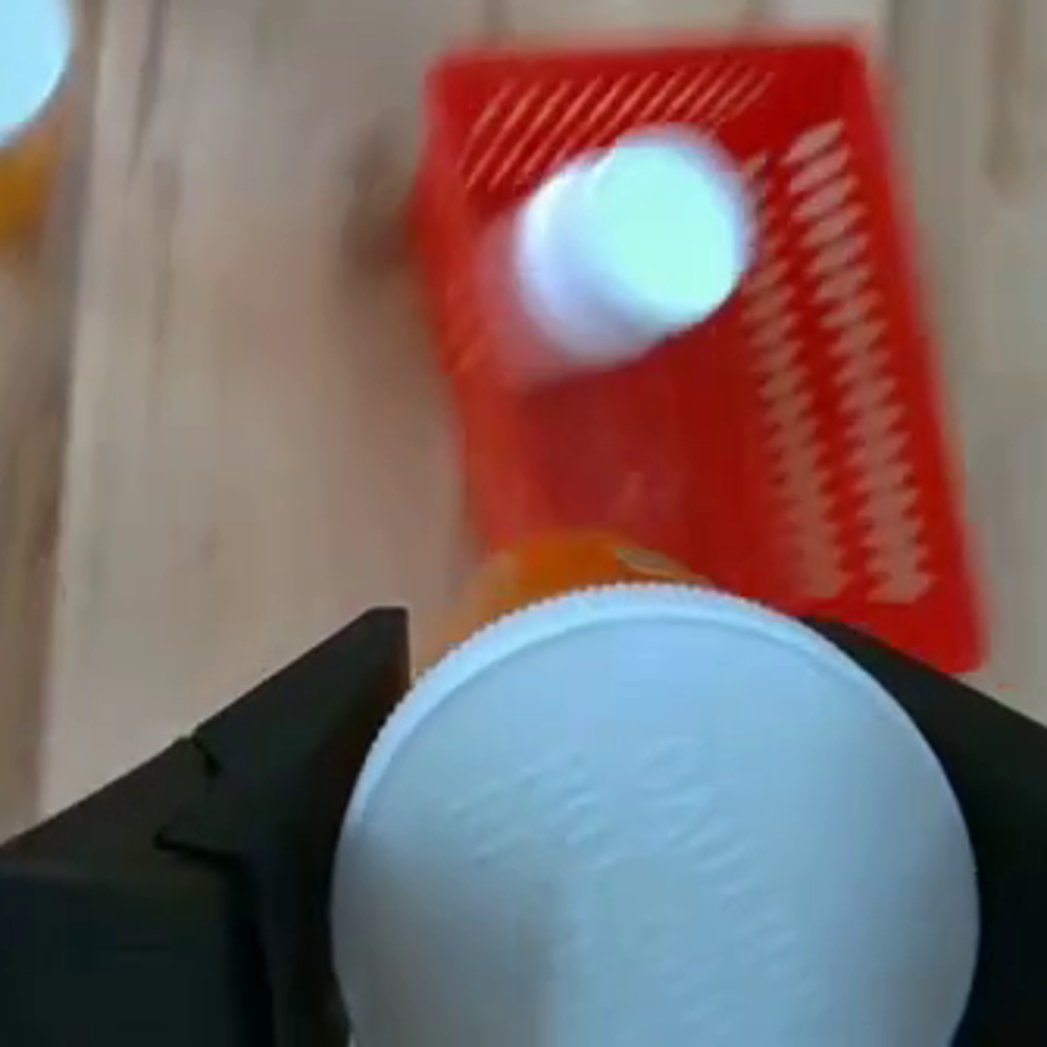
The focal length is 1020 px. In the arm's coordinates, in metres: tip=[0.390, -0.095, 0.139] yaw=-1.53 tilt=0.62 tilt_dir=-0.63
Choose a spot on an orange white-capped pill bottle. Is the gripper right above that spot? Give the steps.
Orange white-capped pill bottle: at (657, 829)
Going straight down, the gripper lands at: (331, 645)
Gap right in the image ≈ -0.018 m (as if seen from straight overhead; perspective puts the point's pixel right of the landing spot)
Gap up in the image ≈ -0.008 m
Image right, in the arm's axes = (cos(yaw), sin(yaw)) = (cos(-1.53), sin(-1.53)) = (0.041, -0.999)
Image up, in the arm's axes = (-sin(yaw), cos(yaw)) = (0.999, 0.041)
Move = gap right × image right + gap up × image up = -0.018 × (0.041, -0.999) + (-0.008) × (0.999, 0.041) = (-0.009, 0.018) m
Goal = tip + move = (0.390, -0.095) + (-0.009, 0.018) = (0.381, -0.077) m
Length of the move = √((-0.009)² + 0.018²) = 0.02012 m
Lined up (within 0.02 m)? 0.02012 ≥ 0.02, so no
